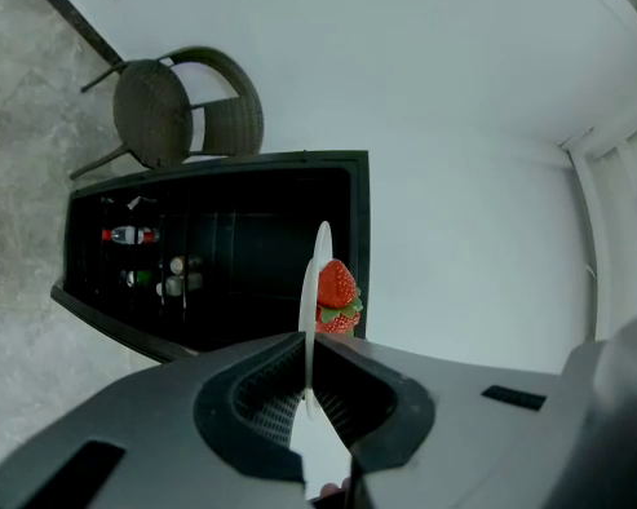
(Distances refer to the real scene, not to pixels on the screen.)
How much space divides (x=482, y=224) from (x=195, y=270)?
1.258m

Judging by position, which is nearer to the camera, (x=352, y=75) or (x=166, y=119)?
(x=166, y=119)

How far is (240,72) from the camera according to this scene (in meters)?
0.579

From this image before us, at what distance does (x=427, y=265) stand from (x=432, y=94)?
2.612 ft

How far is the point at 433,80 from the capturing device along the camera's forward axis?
0.591 meters

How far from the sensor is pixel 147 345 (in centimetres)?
28.0

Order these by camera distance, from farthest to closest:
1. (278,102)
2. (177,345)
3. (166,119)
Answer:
(278,102)
(166,119)
(177,345)

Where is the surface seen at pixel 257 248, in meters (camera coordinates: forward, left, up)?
(0.601, 0.193, 0.017)

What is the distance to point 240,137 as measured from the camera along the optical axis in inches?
27.70

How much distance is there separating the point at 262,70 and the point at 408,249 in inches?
39.16

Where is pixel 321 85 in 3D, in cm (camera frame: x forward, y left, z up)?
(68.2, -2.3, 73.8)

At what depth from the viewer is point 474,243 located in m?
0.799

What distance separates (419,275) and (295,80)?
1.013 metres

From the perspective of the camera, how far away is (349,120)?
0.806 metres

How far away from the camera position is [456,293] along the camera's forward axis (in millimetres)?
801

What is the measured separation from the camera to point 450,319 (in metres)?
0.801

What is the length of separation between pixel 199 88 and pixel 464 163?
131.8 cm

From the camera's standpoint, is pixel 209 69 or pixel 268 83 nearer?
pixel 209 69

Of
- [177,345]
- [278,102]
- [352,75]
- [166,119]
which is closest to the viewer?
[177,345]

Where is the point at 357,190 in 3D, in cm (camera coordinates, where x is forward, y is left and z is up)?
(30.8, -6.5, 10.4)

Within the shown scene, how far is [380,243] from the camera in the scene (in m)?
0.831

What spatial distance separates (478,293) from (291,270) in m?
0.878

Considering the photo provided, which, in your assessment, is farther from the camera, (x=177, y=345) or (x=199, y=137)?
(x=199, y=137)
